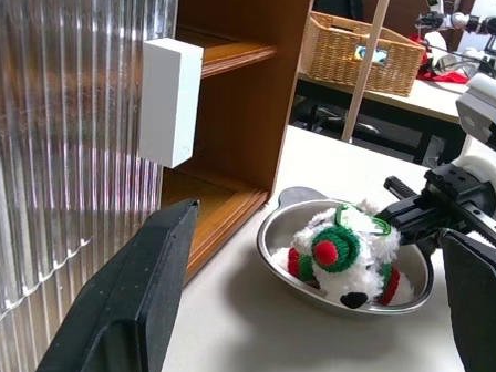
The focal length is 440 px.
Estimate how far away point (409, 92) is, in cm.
120.1
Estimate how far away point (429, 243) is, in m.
0.377
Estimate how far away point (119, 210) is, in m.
0.212
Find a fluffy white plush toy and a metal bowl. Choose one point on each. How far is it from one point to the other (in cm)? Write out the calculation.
Fluffy white plush toy: at (342, 254), depth ≈ 31.3 cm
Metal bowl: at (292, 215), depth ≈ 40.6 cm
Offset across the image ≈ 4.3 cm
Depth offset = 40.6 − 31.3 = 9.3 cm
Straight-line distance = √(offset across the image² + depth offset²) = √(4.3² + 9.3²) = 10.2 cm
